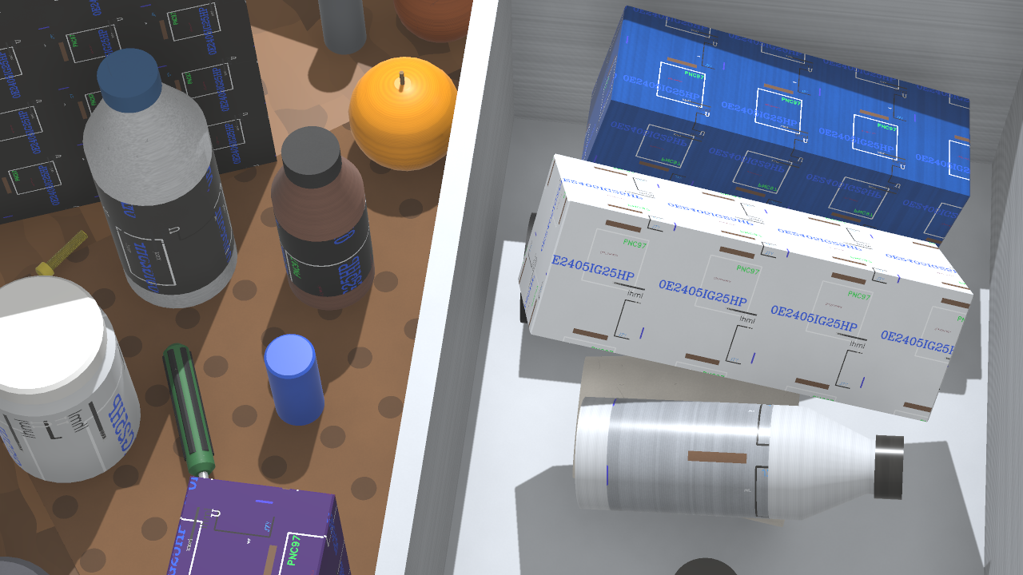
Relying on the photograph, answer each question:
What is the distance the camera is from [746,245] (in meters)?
1.008

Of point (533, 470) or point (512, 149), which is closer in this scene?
point (533, 470)

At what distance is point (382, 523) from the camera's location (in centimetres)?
113.2

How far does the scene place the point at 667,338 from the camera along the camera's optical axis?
3.352 feet

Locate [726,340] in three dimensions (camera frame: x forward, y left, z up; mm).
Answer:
(1024, -102, -25)

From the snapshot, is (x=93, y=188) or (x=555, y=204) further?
(x=93, y=188)

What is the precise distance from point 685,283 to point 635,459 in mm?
86

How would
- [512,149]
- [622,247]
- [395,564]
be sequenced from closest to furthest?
[395,564]
[622,247]
[512,149]

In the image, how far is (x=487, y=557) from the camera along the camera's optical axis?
3.668ft

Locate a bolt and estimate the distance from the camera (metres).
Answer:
(61, 255), 1.210 metres

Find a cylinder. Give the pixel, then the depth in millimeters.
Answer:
(294,379), 1115 millimeters

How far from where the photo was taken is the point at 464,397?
112.9cm

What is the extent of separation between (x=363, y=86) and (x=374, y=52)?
0.082 meters

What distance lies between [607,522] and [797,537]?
0.099m

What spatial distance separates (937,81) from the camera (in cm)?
117.5

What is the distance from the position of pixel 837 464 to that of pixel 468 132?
23.8 cm

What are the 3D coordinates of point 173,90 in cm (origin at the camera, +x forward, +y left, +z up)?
(109.9, 17.1, 10.0)

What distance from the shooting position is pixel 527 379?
1.170 metres

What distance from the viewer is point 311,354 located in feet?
3.672
